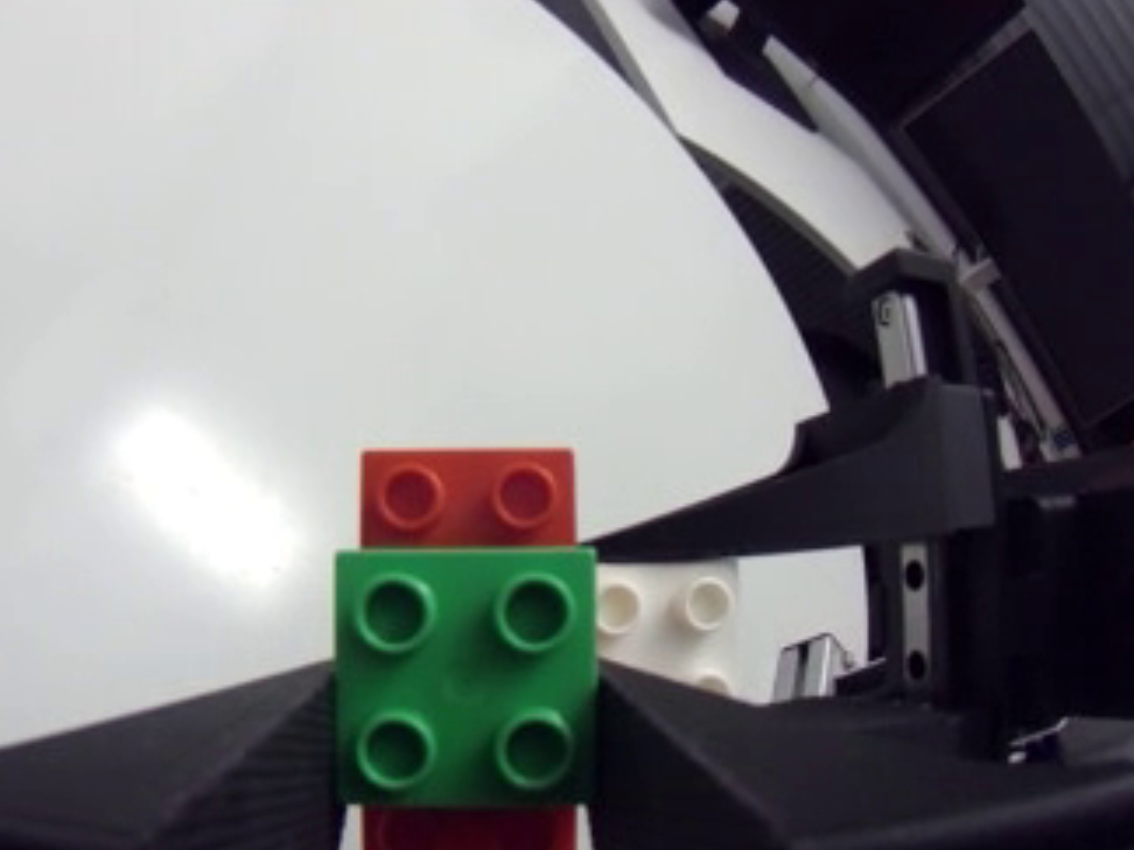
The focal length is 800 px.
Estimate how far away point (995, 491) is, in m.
0.133
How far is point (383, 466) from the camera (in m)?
0.116
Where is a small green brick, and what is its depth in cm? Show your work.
Position in the image: (463, 624)
Edges: (337, 678), (593, 678)
Apparent size = 593 - 337 = 256 px
Actual size ~ 3.2 cm
Distance from the camera = focal length * actual size / apparent size = 800 * 3.2 / 256 = 10.0 cm
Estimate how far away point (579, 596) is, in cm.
10.2
